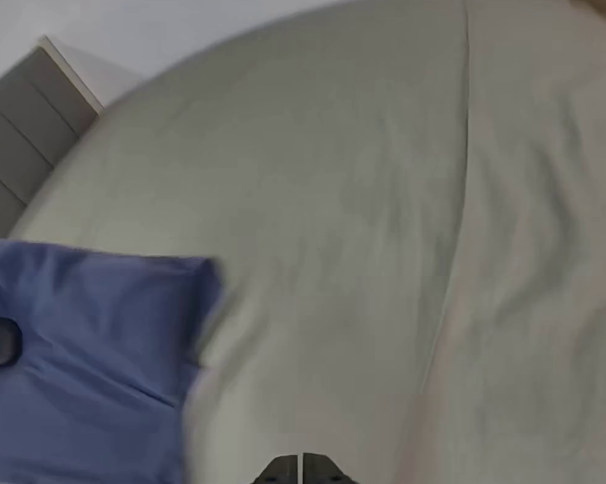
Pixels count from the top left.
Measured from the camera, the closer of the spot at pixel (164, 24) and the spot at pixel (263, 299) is the spot at pixel (263, 299).
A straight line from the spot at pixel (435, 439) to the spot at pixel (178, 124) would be 0.582 m long.
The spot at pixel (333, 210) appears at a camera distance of 0.281 m.
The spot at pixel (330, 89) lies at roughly 0.431 m from the camera.
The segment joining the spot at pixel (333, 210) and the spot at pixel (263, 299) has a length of 0.091 m.
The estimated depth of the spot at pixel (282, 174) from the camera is 0.338 m.
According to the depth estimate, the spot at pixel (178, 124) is 0.561 m from the camera.
